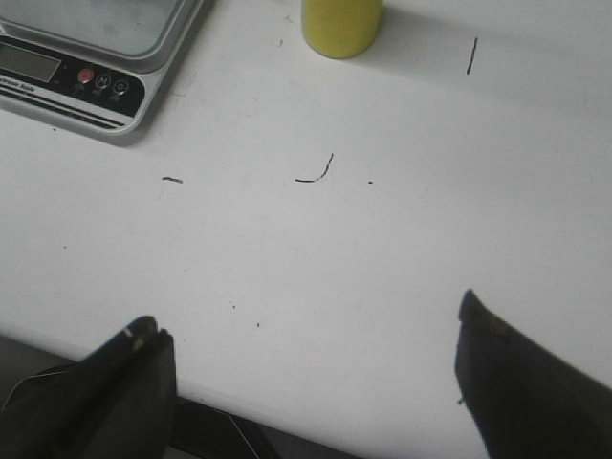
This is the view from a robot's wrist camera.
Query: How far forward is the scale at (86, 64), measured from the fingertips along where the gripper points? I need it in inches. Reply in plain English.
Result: The scale at (86, 64) lies ahead of the gripper tips, along the gripper axis, by 11.0in.
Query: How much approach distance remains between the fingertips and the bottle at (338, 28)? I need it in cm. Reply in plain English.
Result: To be level with the bottle at (338, 28), the gripper must still advance 29.4cm.
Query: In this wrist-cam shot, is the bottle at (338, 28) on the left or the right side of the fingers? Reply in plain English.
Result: Horizontally, the bottle at (338, 28) is offset from the gripper to the right.
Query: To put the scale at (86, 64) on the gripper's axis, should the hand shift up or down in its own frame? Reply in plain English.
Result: In gripper coordinates, the vertical direction toward the scale at (86, 64) is up.
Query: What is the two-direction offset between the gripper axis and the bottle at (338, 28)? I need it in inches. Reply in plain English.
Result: The in-plane displacement from the gripper axis to the bottle at (338, 28) amounts to 0.9in to the right and 3.2in up.
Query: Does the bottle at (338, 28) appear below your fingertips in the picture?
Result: No.
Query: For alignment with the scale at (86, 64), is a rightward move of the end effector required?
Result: No
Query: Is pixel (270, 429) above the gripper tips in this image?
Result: No.
